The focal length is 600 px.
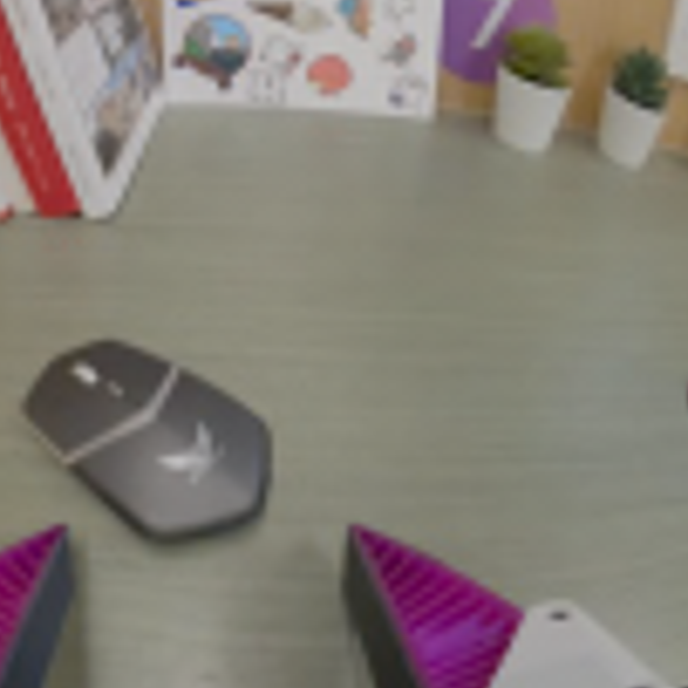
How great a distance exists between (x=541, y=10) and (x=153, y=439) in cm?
43.2

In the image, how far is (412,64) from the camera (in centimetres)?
42.1

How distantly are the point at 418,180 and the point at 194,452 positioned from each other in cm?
26.0

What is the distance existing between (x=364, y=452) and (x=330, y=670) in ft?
0.29

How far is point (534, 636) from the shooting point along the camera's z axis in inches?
3.96

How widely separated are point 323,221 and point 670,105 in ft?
1.27

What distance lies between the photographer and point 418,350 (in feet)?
0.92

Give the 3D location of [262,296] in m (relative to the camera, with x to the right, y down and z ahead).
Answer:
(-0.040, -0.024, 0.293)

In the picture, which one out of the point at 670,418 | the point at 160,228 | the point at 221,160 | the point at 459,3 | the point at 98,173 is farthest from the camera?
the point at 459,3

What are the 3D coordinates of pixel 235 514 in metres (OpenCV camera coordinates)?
(-0.034, 0.057, 0.192)

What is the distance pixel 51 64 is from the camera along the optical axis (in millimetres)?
245

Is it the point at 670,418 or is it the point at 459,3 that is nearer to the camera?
the point at 670,418

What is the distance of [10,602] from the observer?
0.11 meters

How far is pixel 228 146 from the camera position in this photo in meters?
0.39

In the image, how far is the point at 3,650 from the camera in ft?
0.28

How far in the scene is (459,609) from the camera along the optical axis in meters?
0.12

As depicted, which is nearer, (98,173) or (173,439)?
(173,439)

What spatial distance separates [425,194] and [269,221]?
107 millimetres

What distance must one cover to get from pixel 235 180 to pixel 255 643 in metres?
0.27

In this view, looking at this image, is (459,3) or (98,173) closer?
(98,173)

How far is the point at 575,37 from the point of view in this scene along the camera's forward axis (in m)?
0.42

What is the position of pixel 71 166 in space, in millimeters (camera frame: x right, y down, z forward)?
(-144, -96, 288)

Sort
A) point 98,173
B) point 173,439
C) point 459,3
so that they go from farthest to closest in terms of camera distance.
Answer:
point 459,3 → point 98,173 → point 173,439
